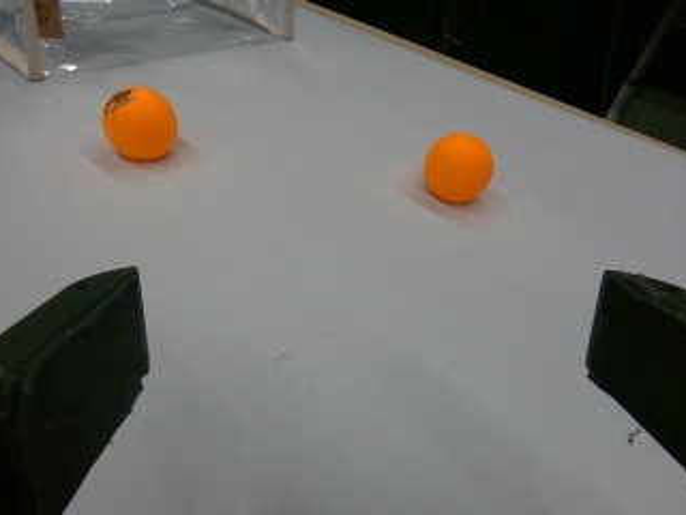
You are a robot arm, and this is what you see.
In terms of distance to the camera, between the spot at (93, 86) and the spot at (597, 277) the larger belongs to the spot at (93, 86).
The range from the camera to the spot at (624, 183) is 13.4 inches.
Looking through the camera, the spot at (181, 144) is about 11.2 inches away.
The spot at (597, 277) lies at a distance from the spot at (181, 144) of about 9.8 inches.
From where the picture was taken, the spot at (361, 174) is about 11.4 inches away.
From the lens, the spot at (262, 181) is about 10.5 inches away.
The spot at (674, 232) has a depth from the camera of 11.7 inches.
